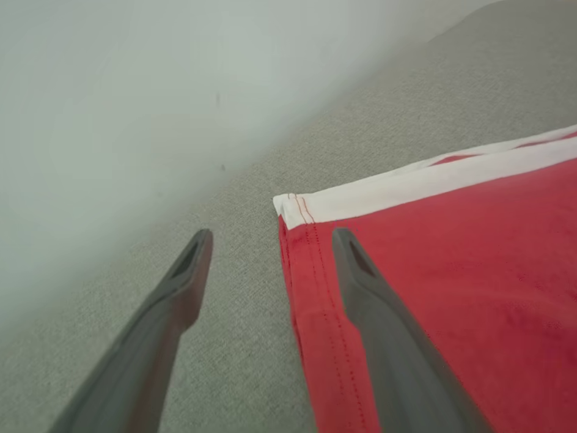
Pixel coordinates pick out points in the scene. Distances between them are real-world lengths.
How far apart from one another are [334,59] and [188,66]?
0.237 metres

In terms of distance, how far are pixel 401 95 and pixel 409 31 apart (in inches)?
12.15

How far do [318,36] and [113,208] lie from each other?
35.8 cm

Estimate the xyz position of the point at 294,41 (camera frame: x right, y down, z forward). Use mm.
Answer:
(8, -232, 400)

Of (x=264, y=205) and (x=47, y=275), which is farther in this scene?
(x=47, y=275)

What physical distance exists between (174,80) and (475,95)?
1.026 ft

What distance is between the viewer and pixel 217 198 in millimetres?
260

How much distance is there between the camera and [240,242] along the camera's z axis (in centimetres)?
21.3

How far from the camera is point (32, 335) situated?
0.184 metres

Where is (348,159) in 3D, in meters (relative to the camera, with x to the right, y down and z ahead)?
(0.053, -0.050, 0.269)

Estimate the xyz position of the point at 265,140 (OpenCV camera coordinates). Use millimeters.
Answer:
(-34, -114, 449)

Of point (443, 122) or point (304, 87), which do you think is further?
point (304, 87)

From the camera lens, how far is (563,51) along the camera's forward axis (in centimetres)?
35.7

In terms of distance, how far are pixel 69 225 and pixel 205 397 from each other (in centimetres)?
28.1

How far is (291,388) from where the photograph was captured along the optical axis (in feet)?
0.446

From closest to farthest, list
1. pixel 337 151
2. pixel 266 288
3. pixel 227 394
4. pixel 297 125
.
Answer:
pixel 227 394, pixel 266 288, pixel 337 151, pixel 297 125

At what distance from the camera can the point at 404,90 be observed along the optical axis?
339 mm

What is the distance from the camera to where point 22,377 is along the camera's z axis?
161mm

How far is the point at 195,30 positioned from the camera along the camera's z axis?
1.026 ft

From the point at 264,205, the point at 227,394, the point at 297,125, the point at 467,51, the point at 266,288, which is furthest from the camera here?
the point at 297,125

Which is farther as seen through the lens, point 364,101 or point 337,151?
point 364,101

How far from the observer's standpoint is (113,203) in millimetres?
338

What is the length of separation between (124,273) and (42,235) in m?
0.170
